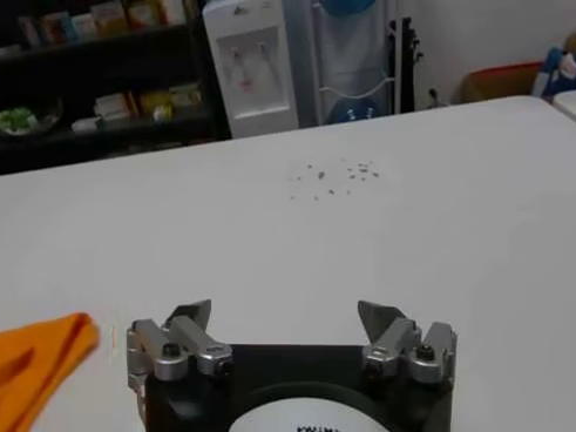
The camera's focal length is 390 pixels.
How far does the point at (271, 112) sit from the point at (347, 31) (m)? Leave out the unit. 0.561
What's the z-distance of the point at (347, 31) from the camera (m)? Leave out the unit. 1.803
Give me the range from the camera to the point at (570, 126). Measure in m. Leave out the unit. 0.523
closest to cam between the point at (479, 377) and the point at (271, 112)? point at (479, 377)
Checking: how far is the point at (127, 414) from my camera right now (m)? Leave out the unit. 0.286
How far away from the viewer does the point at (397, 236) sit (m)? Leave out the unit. 0.404
